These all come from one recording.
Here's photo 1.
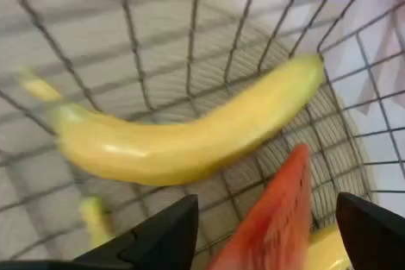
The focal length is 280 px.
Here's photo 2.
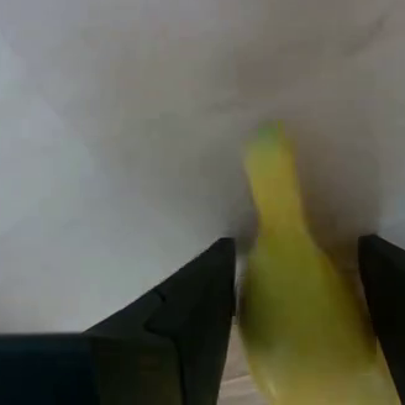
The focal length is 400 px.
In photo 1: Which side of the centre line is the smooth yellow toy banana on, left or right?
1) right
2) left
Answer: 2
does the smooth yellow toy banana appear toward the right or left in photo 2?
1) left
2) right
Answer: 2
